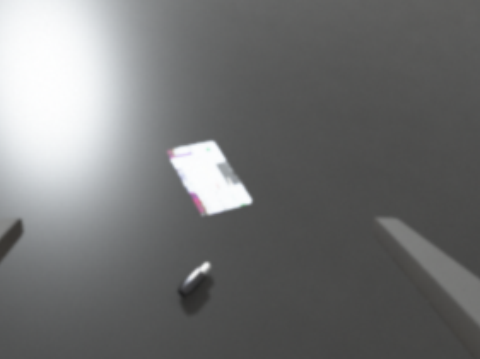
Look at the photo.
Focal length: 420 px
In the tool frame, the plug is offset from the fingertips by 0.1 in to the left, 5.2 in down and 6.7 in forward.
The fingertips will meet the spot at (147, 353) after a gripper-frame move of 1.4 in to the left, 6.3 in down and 5.0 in forward.
Counting only the direction the gripper points, the card is ahead of the jaw tips by 11.1 in.
